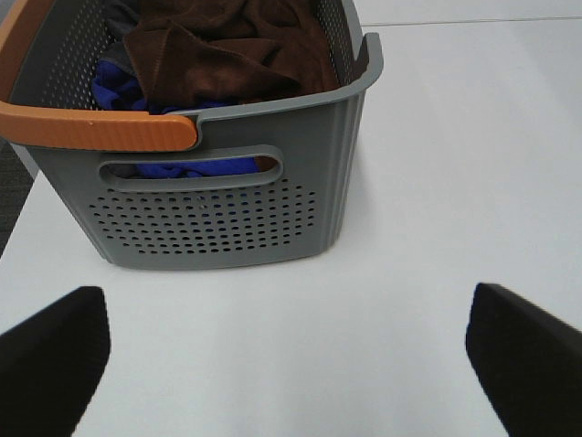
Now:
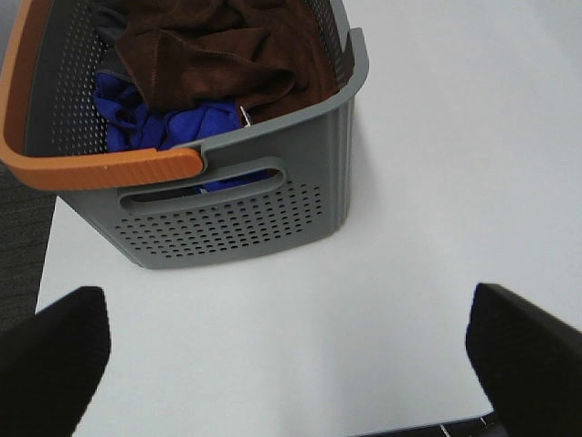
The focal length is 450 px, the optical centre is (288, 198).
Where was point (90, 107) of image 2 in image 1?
[87, 92]
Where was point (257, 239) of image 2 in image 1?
[240, 245]
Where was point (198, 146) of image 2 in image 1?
[195, 116]
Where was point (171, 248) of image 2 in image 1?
[146, 241]
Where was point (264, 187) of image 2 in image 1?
[258, 179]
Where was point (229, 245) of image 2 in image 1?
[210, 247]
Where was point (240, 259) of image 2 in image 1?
[219, 267]
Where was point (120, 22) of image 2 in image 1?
[132, 19]
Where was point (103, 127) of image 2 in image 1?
hidden
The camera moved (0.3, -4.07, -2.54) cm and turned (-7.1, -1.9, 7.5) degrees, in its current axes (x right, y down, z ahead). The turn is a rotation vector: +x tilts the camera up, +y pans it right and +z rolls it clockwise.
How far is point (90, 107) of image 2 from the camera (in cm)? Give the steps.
Same point in image 1: (87, 92)
Lens distortion: small
Without the rotation = (87, 92) rotated by (7.1, 1.9, -7.5) degrees = (82, 61)
Disparity in y = 61 - 107 = -46 px
Pixels from centre = 61 - 198 = -137 px
Depth = (focal length × move down - pixels from centre × move ahead) / disparity = (450 × (-4.07) - (-137) × (-2.54)) / (-46) = (-1831.5 - 347.98) / (-46) = -2179.48 / (-46) = 47.4 cm
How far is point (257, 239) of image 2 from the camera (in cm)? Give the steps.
Same point in image 1: (240, 245)
Lens distortion: small
Without the rotation = (240, 245) rotated by (7.1, 1.9, -7.5) degrees = (258, 194)
Disparity in y = 194 - 239 = -45 px
Pixels from centre = 194 - 198 = -4 px
Depth = (focal length × move down - pixels from centre × move ahead) / disparity = (450 × (-4.07) - (-4) × (-2.54)) / (-45) = (-1831.5 - 10.16) / (-45) = -1841.66 / (-45) = 40.9 cm
